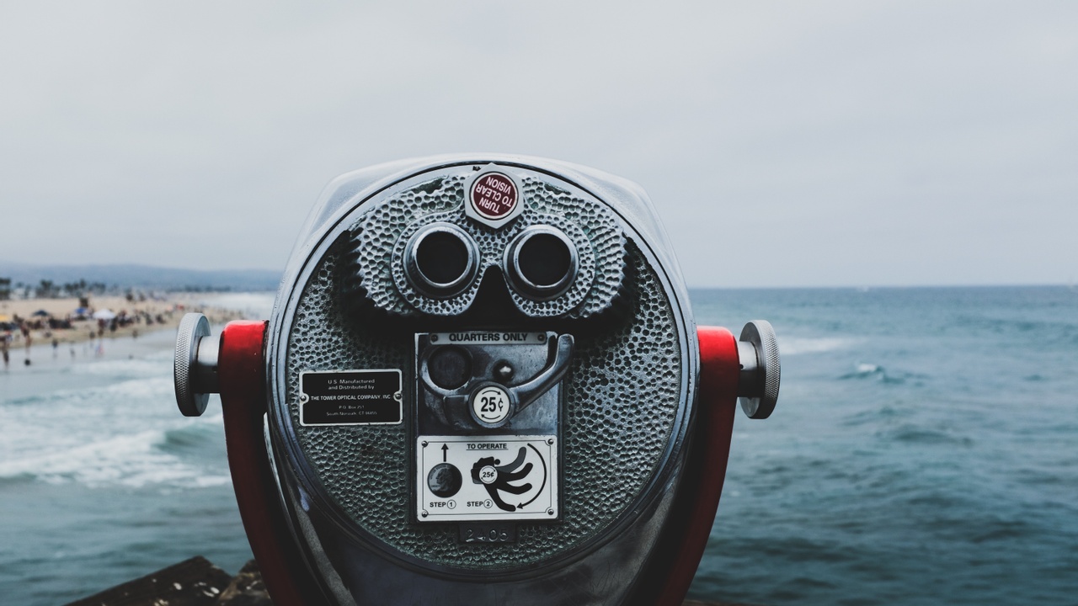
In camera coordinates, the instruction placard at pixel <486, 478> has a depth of 82 cm.
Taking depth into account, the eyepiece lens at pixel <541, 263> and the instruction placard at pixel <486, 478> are 15 cm apart.
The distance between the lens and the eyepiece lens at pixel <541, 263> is 82 cm.
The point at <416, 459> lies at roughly 82 cm from the camera.
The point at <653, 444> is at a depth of 84 cm.
